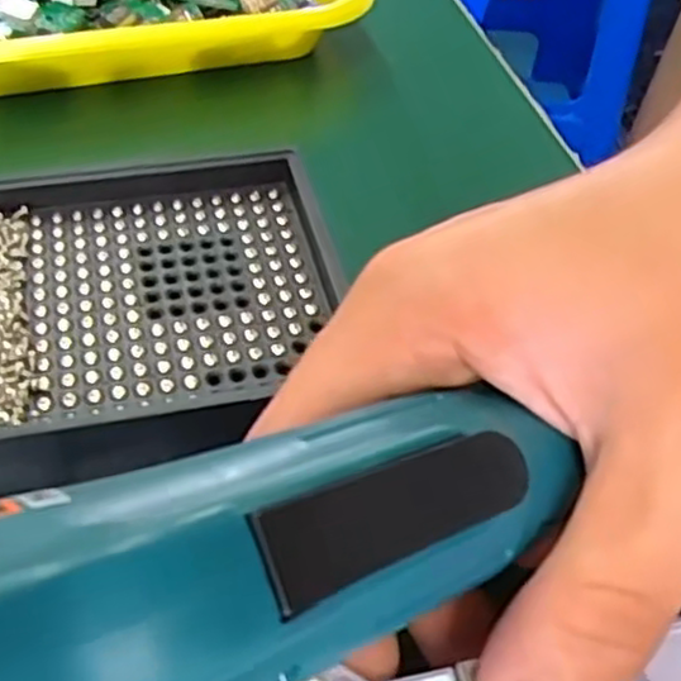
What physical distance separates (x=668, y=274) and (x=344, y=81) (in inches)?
8.32

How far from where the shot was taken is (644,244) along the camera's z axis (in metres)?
0.151

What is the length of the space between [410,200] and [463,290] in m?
0.174

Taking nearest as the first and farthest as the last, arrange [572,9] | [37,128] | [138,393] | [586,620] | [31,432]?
[586,620] → [31,432] → [138,393] → [37,128] → [572,9]

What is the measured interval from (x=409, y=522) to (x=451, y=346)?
0.043 metres

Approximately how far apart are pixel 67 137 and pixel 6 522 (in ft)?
0.751

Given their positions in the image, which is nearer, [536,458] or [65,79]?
[536,458]

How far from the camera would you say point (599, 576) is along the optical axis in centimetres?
14.0

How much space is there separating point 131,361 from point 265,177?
0.253ft

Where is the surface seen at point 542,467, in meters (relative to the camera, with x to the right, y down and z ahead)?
(0.035, 0.022, 0.157)

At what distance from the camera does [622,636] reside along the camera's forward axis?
13.9cm

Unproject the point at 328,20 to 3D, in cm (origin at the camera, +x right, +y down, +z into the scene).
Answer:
(-0.4, -11.5, 29.9)

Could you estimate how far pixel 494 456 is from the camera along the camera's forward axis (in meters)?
0.127

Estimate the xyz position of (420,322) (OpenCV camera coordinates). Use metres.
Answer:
(0.014, -0.003, 0.151)

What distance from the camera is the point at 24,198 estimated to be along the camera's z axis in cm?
23.8

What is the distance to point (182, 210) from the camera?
0.815 ft

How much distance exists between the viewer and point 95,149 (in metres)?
0.297

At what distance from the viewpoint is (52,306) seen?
8.69 inches

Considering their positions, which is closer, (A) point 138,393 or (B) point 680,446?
(B) point 680,446

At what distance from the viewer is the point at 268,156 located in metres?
0.254

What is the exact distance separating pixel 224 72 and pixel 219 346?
5.70 inches

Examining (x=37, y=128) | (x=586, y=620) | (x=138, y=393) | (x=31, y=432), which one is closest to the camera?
(x=586, y=620)

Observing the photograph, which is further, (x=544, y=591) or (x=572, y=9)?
(x=572, y=9)
